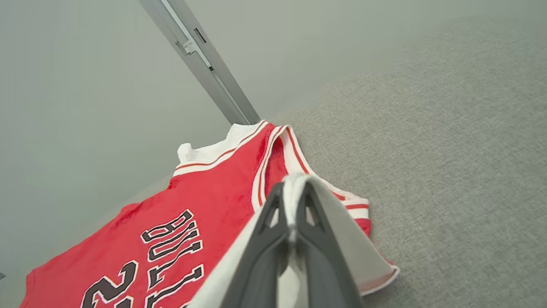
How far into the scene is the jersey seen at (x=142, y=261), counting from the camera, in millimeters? About 296 mm.
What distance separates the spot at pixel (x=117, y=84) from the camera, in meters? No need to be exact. About 0.68 m.
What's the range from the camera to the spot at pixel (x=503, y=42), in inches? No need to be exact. About 12 in.
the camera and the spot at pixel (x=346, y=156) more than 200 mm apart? Yes.
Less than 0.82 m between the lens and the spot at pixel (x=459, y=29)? Yes.
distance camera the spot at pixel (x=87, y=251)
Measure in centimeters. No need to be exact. About 39 cm.
